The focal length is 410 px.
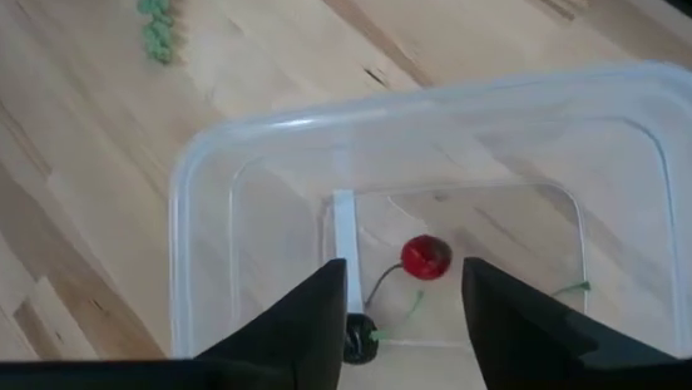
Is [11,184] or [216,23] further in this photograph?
[11,184]

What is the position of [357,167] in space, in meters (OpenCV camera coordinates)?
(0.007, -0.014, 0.216)

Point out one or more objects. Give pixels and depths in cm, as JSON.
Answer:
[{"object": "small red berry", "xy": [425, 257], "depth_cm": 18.7}]

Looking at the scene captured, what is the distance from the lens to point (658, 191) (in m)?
0.166

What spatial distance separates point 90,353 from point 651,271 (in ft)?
1.083

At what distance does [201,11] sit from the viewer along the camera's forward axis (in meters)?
0.259

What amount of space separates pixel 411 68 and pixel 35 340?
317mm

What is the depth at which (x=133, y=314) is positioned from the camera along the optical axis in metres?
0.267

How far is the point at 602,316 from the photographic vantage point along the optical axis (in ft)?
0.562

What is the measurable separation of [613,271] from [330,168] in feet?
0.473

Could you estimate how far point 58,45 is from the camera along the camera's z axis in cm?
30.4

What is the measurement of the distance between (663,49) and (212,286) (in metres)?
0.212

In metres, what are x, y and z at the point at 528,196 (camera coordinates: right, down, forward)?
(0.085, 0.001, 0.185)

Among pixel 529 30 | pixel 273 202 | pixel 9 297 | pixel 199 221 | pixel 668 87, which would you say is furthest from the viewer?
pixel 9 297

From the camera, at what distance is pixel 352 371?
211 mm

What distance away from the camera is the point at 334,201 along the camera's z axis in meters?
0.219

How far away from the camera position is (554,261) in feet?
0.589

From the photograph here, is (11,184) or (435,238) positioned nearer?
(435,238)
